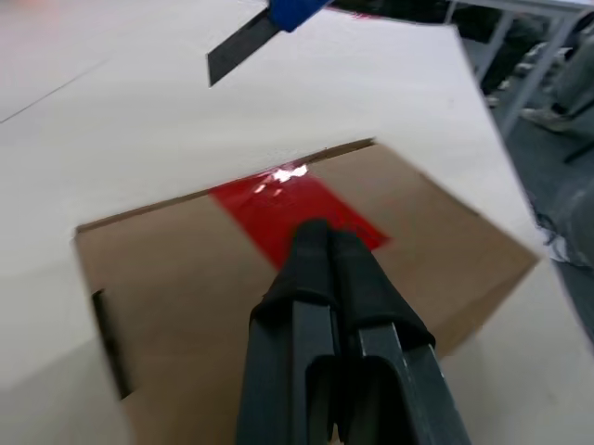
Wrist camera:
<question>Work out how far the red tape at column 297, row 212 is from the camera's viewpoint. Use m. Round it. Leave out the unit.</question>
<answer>0.14</answer>
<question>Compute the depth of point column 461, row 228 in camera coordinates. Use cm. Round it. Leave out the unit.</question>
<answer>14</answer>
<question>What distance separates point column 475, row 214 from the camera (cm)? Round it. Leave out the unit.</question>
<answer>15</answer>
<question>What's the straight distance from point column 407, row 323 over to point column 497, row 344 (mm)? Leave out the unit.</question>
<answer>142</answer>
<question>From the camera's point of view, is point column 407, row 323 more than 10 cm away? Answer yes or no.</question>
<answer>No</answer>
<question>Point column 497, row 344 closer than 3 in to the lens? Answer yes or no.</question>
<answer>No</answer>
